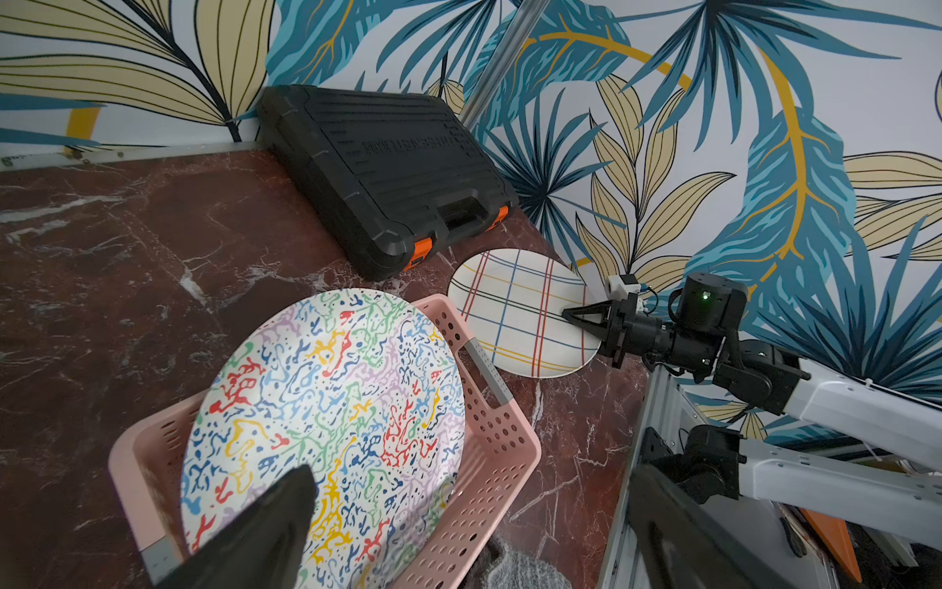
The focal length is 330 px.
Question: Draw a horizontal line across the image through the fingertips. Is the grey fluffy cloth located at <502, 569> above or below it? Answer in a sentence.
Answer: In the image, the grey fluffy cloth located at <502, 569> is below the fingertips.

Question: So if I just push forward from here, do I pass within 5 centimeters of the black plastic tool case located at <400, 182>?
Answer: no

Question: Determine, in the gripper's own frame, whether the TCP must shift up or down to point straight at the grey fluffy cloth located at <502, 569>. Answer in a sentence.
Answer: In the gripper's frame, pointing straight at the grey fluffy cloth located at <502, 569> requires the gripper to move down.

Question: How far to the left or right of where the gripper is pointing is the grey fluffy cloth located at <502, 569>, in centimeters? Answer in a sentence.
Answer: The left/right displacement of the grey fluffy cloth located at <502, 569> relative to the tool tip is 3 centimeters to the right.

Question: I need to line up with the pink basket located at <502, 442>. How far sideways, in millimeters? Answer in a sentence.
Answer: Taken left-right from the claw, the pink basket located at <502, 442> is located 39 millimeters to the right.

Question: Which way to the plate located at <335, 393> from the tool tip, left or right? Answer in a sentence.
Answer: From the hand's current position, the plate located at <335, 393> is to the left.

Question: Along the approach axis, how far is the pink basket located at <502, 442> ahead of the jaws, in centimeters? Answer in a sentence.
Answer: The along-axis distance from the fingertips to the pink basket located at <502, 442> works out to 22 centimeters.

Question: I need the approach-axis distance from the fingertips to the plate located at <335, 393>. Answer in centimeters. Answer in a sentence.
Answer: Only counting the approach direction, the plate located at <335, 393> is forward of the fingertip plane by 16 centimeters.

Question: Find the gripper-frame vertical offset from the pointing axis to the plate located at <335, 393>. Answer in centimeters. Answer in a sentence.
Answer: The TCP, moving up or down in the end effector's frame to center on the plate located at <335, 393>, needs to go 12 centimeters down.

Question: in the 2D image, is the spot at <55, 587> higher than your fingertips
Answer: No.

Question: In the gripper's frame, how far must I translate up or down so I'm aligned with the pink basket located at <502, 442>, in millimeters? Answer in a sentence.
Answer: The TCP, moving up or down in the gripper frame to center on the pink basket located at <502, 442>, needs to go 242 millimeters down.

